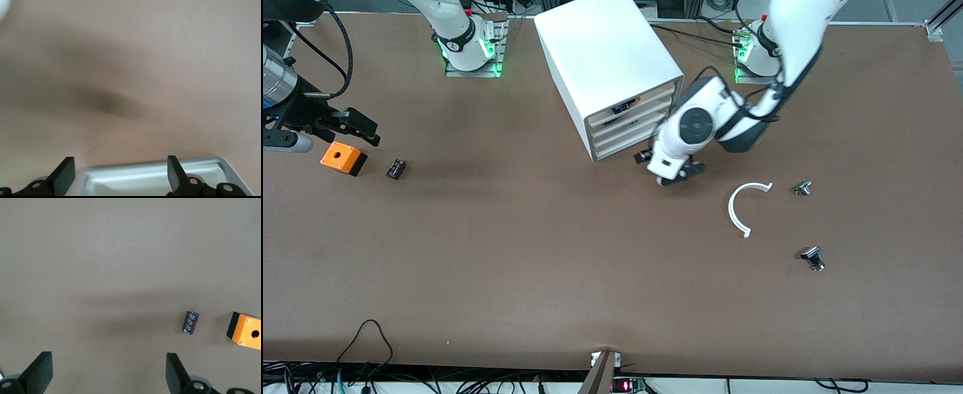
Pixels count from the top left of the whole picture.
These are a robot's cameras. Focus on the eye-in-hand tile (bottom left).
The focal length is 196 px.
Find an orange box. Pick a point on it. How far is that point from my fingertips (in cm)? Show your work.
Where the fingertips would meet: at (111, 357), depth ≈ 16.4 cm
Orange box: at (250, 331), depth ≈ 50.7 cm
Forward = object depth − fingertip depth = 50.7 − 16.4 = 34.3 cm
Right of the fingertips ≈ 34.1 cm
Down from the fingertips ≈ 5.8 cm
Distance = √(forward² + right² + down²) = √(34.3² + 34.1² + 5.8²) = 48.7 cm
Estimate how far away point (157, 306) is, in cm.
56.5
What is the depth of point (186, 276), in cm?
55.2
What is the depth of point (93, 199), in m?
0.528
